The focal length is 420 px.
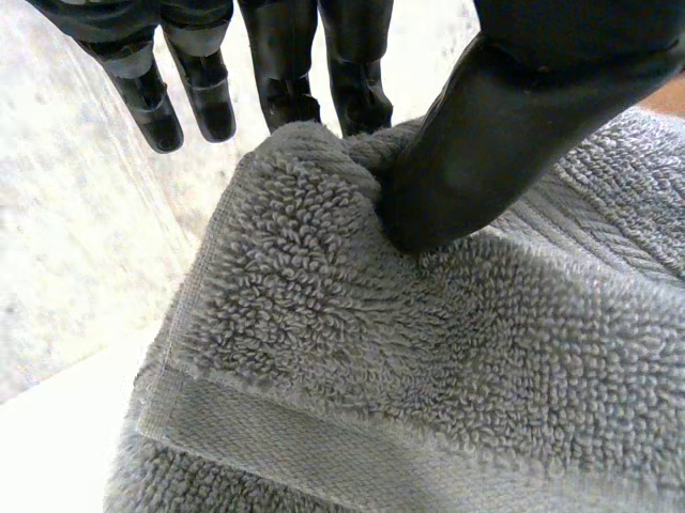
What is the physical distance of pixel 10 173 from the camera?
481 millimetres

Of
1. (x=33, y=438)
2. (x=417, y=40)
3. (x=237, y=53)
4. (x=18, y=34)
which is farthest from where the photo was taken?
(x=417, y=40)

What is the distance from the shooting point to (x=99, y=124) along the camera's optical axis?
525 mm

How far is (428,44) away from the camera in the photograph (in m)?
0.812

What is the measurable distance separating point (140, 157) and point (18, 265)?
0.638 ft

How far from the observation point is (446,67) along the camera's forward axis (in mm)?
844

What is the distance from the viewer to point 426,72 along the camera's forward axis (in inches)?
32.14

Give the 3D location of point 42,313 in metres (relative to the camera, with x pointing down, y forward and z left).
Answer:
(0.066, 0.514, 0.372)

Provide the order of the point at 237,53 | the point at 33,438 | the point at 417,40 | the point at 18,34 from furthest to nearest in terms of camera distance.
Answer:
the point at 417,40 → the point at 237,53 → the point at 18,34 → the point at 33,438

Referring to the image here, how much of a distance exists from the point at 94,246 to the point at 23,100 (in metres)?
0.183

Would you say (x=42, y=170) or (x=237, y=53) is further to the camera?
(x=237, y=53)

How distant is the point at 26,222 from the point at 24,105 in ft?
0.446

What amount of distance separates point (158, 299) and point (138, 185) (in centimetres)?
15.9

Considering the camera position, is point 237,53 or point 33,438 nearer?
point 33,438

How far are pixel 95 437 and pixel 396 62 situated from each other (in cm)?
73.5

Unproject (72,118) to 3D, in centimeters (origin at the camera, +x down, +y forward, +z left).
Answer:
(-17.4, 50.8, 33.1)

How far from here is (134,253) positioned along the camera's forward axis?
564mm

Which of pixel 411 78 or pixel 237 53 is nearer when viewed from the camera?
pixel 237 53

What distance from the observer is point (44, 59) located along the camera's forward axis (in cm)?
48.7

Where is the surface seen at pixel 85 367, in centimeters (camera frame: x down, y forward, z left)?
(13.5, 52.3, 32.5)

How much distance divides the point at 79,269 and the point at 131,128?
0.194 meters

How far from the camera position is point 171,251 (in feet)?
1.938

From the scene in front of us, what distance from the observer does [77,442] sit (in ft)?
1.203
